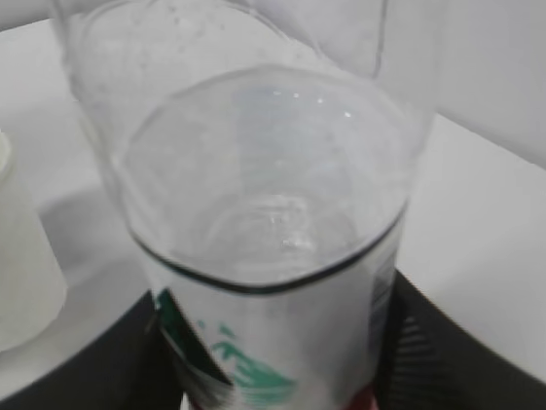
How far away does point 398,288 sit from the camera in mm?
101

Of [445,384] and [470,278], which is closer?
[445,384]

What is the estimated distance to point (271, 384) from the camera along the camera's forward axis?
0.265 feet

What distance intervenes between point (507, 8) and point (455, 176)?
0.391 ft

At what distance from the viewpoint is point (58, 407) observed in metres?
0.065

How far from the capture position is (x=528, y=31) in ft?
1.017

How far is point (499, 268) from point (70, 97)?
426 mm

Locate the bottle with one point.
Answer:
(273, 270)

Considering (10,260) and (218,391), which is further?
(10,260)

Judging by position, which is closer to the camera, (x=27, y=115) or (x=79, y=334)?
(x=79, y=334)

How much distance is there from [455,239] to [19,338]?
262 mm

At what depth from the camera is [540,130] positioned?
336mm

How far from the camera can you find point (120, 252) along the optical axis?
31.9 cm

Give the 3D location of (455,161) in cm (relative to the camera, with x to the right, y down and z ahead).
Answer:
(14.1, -3.4, 36.9)

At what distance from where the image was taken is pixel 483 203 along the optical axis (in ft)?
1.086

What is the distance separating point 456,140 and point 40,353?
330mm

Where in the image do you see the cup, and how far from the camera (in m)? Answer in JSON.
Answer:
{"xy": [4, 250], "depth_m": 0.238}

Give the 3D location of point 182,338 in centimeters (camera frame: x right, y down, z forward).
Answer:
(-1.5, 2.2, 8.2)

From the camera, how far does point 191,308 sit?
77 mm
